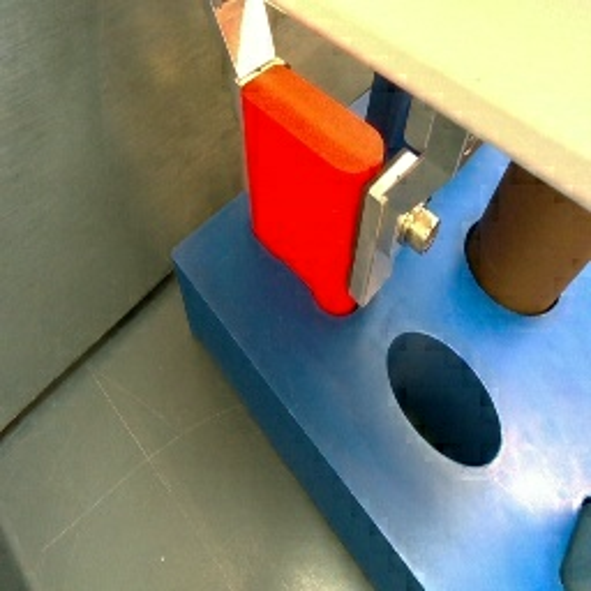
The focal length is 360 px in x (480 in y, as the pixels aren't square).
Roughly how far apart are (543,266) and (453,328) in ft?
0.115

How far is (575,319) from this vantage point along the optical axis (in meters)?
0.145

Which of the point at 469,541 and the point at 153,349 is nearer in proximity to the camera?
the point at 469,541

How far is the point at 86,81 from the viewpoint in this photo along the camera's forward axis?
0.572 feet

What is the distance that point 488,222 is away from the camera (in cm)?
14.4

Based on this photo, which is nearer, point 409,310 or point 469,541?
point 469,541

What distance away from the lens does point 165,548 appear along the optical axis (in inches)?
5.93

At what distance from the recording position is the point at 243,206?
0.166 m

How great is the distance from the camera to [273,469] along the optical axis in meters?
0.167

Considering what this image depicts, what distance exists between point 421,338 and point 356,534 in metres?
0.062

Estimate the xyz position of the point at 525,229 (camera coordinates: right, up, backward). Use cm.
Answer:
(8.4, 1.8, -12.7)

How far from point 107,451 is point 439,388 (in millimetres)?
153

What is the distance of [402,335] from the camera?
0.144 metres

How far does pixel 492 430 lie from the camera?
0.436ft

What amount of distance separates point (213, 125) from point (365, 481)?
0.170m

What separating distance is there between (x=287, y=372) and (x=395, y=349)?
47 mm

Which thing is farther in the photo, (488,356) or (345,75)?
(345,75)

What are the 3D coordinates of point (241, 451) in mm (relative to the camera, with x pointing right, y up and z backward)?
(-22, -54, -170)

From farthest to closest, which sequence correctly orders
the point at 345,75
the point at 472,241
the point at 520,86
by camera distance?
the point at 345,75, the point at 472,241, the point at 520,86

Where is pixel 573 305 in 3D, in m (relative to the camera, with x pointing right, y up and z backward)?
(0.118, -0.002, -0.148)

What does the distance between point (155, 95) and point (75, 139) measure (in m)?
0.045

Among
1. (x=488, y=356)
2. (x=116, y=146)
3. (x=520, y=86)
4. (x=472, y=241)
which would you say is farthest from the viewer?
(x=116, y=146)

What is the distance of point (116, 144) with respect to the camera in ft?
0.602
